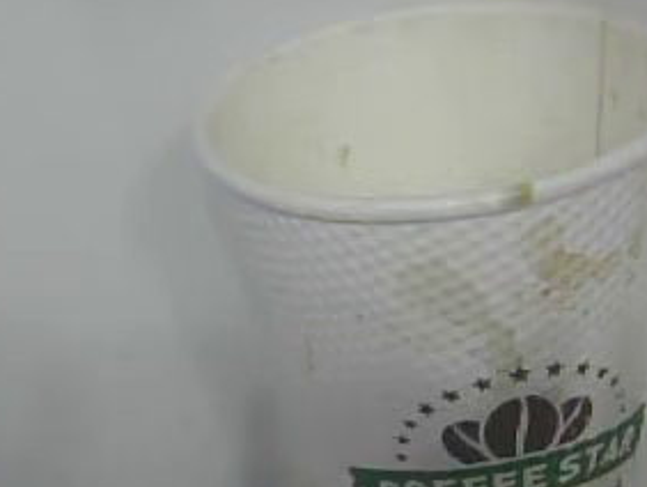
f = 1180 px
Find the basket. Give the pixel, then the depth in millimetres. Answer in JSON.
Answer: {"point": null, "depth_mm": null}
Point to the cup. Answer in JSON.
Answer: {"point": [466, 341]}
